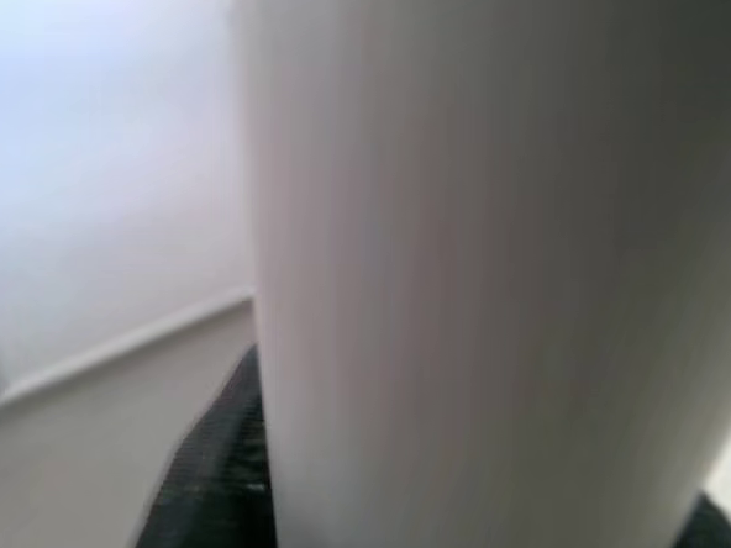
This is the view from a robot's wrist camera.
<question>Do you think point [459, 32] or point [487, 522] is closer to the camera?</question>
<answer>point [459, 32]</answer>
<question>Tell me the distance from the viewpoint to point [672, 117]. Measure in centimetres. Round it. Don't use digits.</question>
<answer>four centimetres</answer>
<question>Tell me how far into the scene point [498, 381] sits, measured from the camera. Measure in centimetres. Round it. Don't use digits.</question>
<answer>five centimetres</answer>
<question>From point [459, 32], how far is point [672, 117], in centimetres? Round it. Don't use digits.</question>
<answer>two centimetres</answer>
